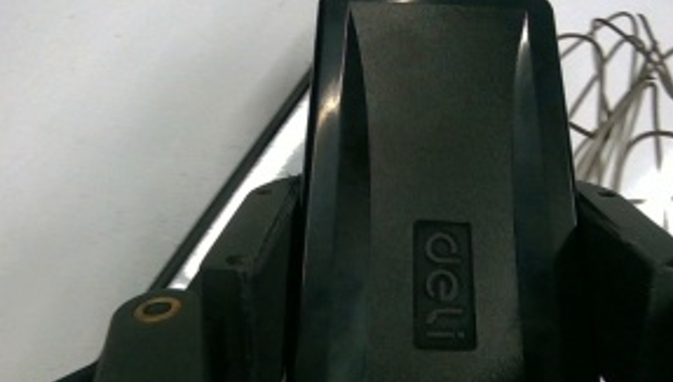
1. The surface at <162, 127> — depth?
0.132 metres.
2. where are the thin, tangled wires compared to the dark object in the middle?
the wires are to the right of the dark object, near the top.
3. Tell me how far into the scene the surface at <275, 226> sits, measured from the camera.
0.080 metres.
4. How far does the surface at <493, 99> lie from the point of view of this shot?
0.085 metres.
5. Give me the depth of the spot at <434, 242>.
0.078 metres.
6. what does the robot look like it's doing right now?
gripping a black object
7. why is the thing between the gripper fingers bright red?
it isn't red, it's black.
